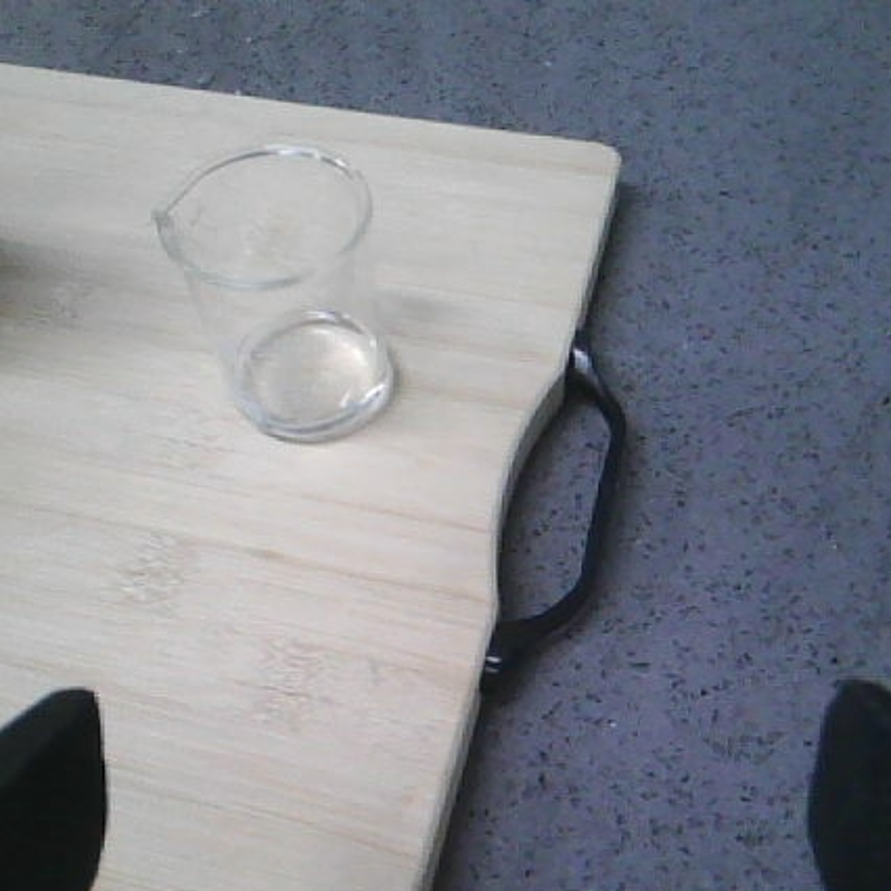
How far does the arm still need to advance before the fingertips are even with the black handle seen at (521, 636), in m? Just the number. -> 0.113
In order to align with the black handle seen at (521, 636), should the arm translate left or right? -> right
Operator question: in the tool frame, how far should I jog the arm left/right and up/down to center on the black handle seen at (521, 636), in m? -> 0.012 to the right, then 0.048 down
